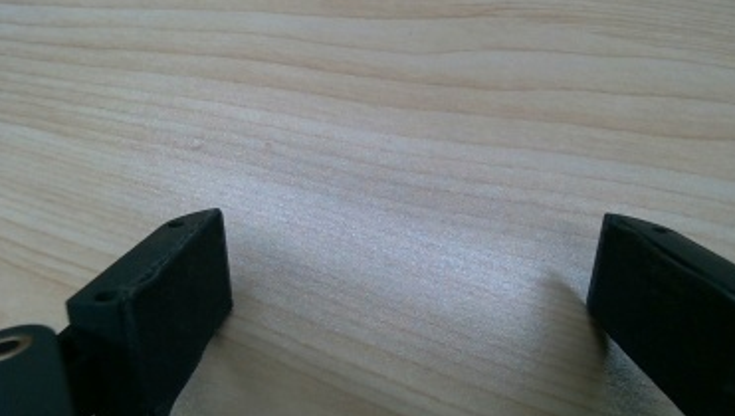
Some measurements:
Identify whichever of the spot at [476, 359] and the spot at [648, 187] lies farther from the camera.
spot at [648, 187]

Identify whichever of the spot at [90, 129] and the spot at [258, 308] lies farther from the camera.
spot at [90, 129]

Identify whichever of the spot at [141, 74] and the spot at [149, 266] lies farther from the camera.
spot at [141, 74]

Is the spot at [187, 222] less than 34 millimetres away from where the picture was taken?
Nope.

how far is it the spot at [258, 308] to the spot at [149, 266]
[millimetres] Roughly is fine. Number only.
37

Distance, the spot at [476, 359] to the spot at [648, 187]? [millimetres] Roughly is fine. Number only.
69

